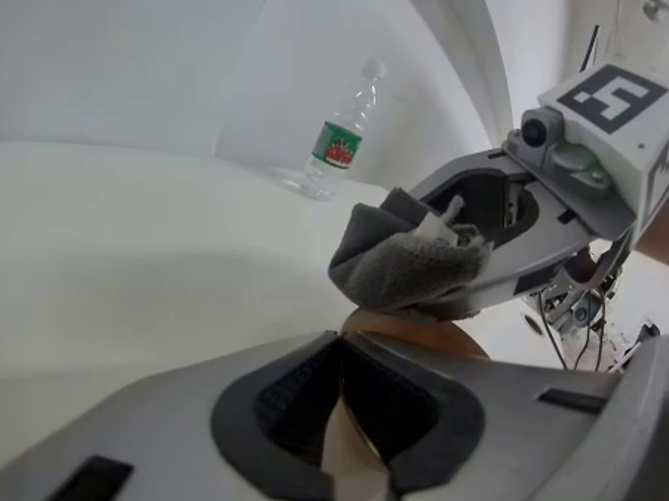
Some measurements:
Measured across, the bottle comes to 6 centimetres.
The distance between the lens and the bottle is 30 centimetres.
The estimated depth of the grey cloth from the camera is 9 centimetres.
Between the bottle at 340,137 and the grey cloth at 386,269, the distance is 25 centimetres.
